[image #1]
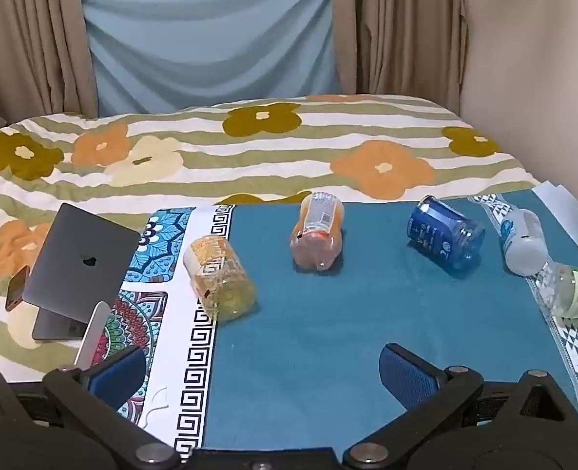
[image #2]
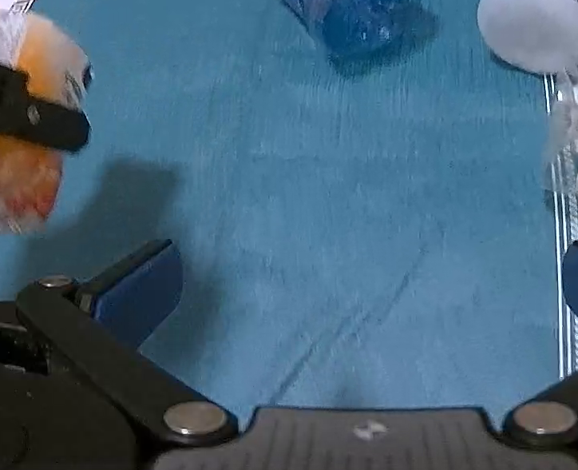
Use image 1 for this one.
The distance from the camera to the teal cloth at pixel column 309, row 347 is 339 mm.
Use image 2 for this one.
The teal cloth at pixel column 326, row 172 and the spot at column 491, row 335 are 111 mm apart.
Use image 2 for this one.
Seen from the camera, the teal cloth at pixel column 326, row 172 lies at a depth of 287 mm.
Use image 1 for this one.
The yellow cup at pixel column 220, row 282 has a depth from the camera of 351 mm.
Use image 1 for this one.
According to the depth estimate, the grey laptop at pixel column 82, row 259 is 614 mm from the camera.
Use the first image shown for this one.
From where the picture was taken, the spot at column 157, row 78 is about 1442 mm away.
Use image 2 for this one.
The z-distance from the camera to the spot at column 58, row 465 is 55 mm.
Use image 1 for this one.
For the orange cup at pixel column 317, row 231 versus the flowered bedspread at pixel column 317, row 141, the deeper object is the flowered bedspread.
